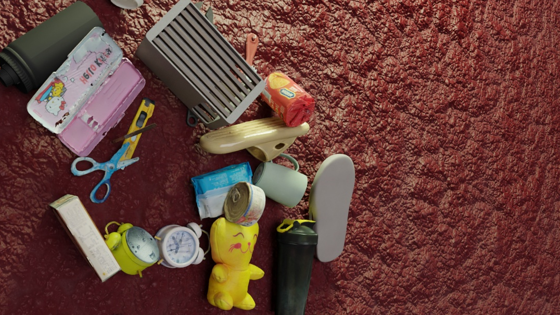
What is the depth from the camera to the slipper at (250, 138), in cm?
104.6
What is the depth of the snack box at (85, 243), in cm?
83.5
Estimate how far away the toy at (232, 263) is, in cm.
100.8
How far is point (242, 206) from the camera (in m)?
0.936
